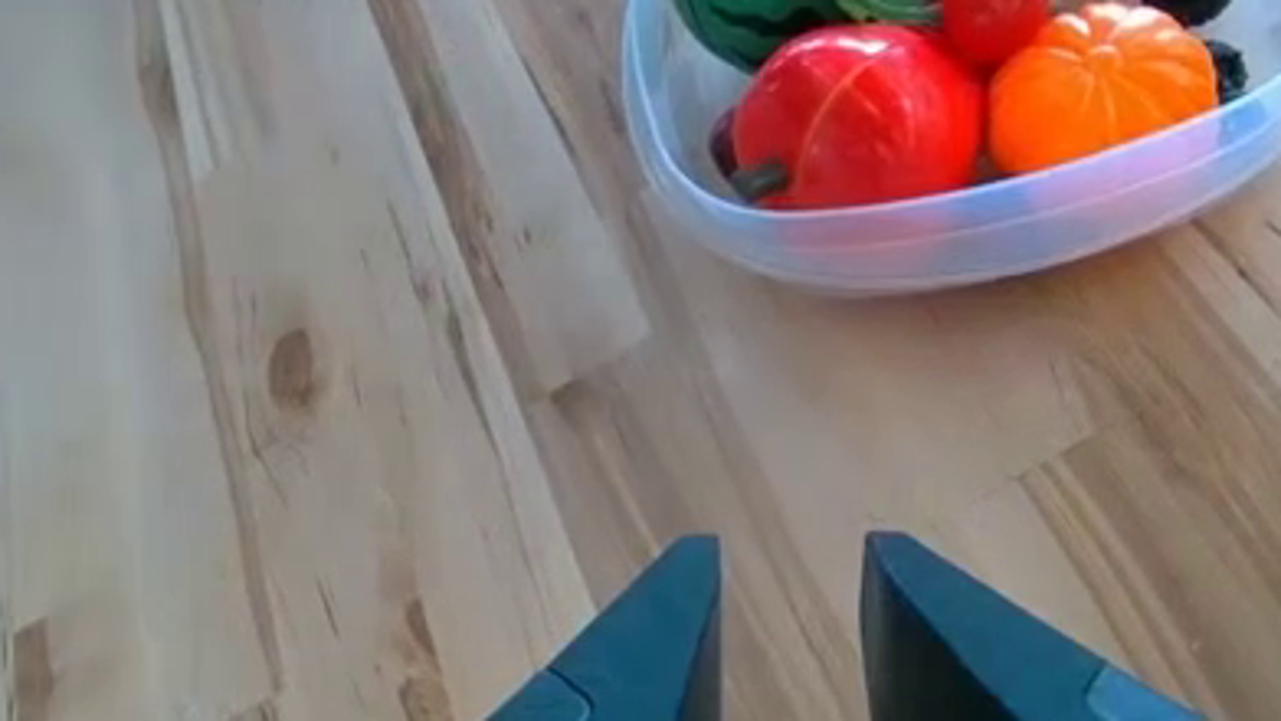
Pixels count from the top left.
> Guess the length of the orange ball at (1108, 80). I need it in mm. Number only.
52
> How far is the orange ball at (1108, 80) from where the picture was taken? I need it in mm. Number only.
254
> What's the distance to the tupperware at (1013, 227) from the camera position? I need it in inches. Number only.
9.9
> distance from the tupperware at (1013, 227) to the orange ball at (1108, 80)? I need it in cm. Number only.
4.4
